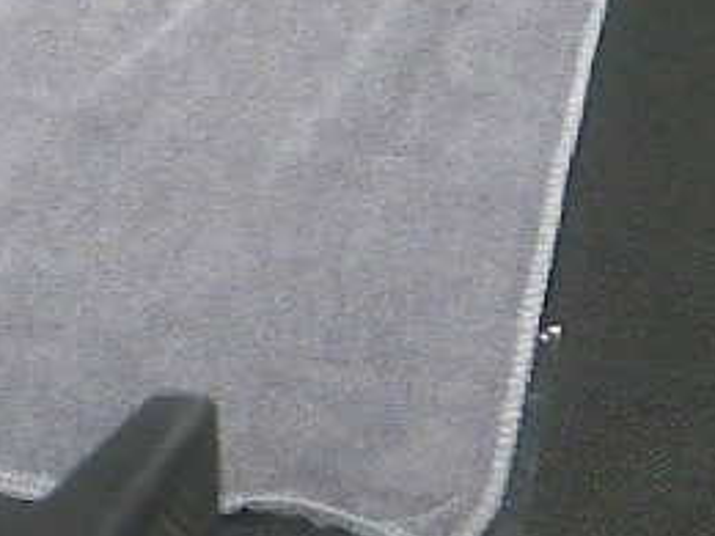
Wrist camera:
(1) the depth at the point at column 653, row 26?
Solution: 43.4 cm
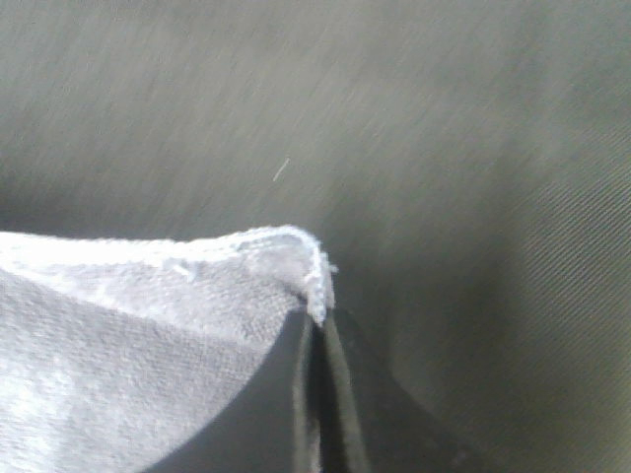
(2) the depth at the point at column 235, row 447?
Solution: 6.5 cm
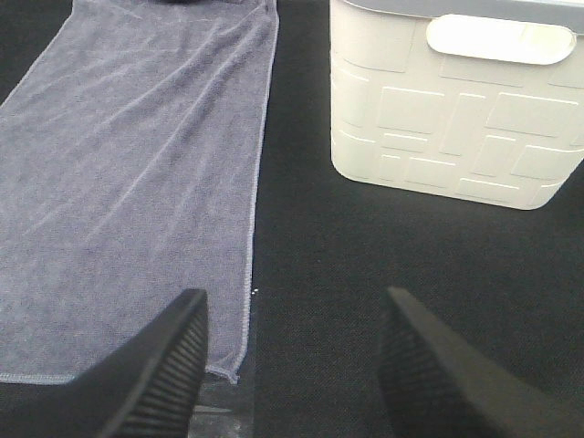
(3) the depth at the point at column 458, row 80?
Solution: 33.8 cm
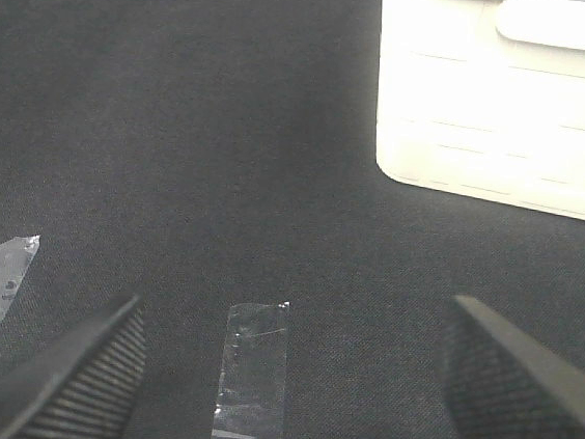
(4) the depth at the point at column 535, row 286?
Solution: 39.8 cm
